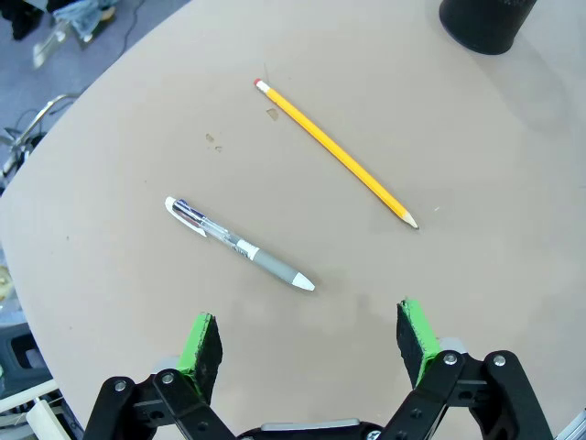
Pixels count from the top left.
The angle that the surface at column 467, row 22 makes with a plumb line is 1°.
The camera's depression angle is 78°.
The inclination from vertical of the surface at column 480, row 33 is 1°.
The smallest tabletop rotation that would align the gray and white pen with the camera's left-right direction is 30°.
